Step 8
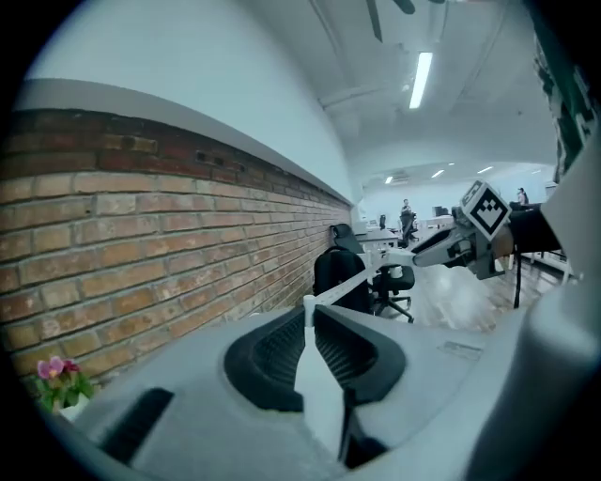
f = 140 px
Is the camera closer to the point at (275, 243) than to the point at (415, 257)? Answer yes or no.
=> No.
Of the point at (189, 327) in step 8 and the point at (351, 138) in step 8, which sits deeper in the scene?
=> point at (351, 138) in step 8
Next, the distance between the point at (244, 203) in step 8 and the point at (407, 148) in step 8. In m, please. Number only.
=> 3.526
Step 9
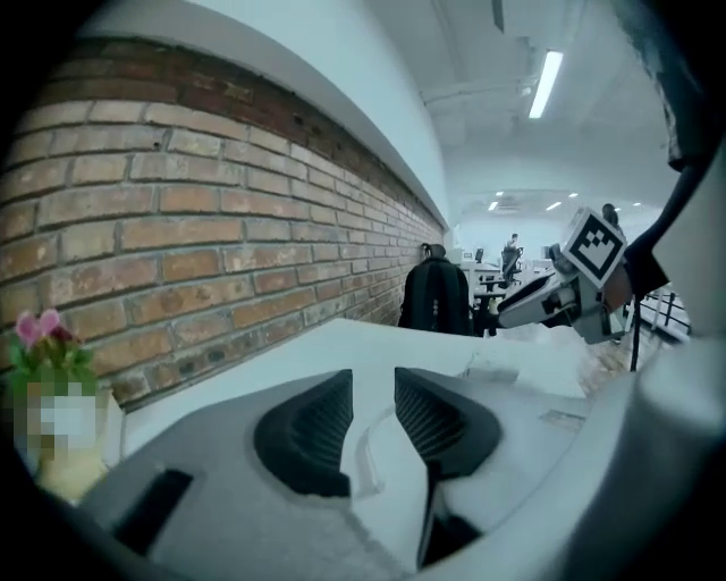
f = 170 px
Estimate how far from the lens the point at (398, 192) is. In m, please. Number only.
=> 1.026
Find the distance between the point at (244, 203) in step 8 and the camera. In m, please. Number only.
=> 0.567
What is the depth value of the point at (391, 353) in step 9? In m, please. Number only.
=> 0.350
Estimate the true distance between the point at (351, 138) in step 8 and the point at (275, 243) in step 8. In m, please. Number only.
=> 3.354
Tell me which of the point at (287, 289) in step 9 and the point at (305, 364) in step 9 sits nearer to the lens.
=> point at (305, 364) in step 9
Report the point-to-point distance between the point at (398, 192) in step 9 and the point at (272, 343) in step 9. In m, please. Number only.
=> 1.095
